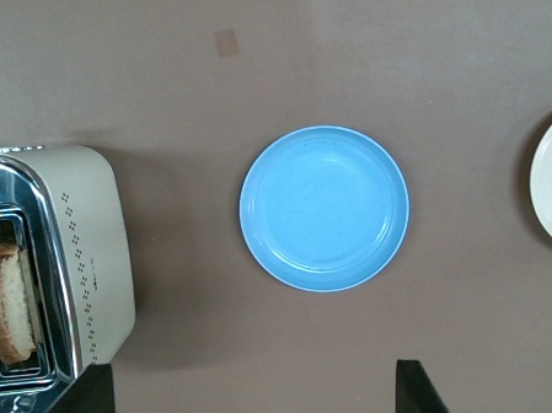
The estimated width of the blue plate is 7.9 inches.
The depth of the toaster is 15.8 inches.
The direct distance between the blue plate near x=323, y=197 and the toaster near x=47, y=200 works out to 11.9 inches.
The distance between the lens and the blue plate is 22.7 inches.
